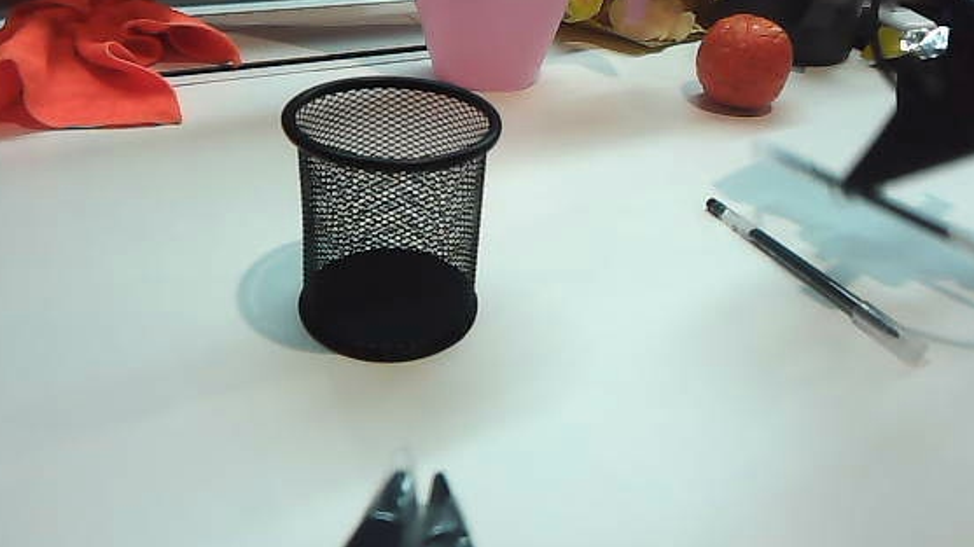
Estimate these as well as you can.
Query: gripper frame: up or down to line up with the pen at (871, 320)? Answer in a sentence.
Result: In the end effector's frame, the vertical direction toward the pen at (871, 320) is down.
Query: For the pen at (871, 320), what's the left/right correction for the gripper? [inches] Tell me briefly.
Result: 7.7 inches right to line up with the pen at (871, 320).
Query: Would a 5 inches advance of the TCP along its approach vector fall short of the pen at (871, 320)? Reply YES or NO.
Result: YES
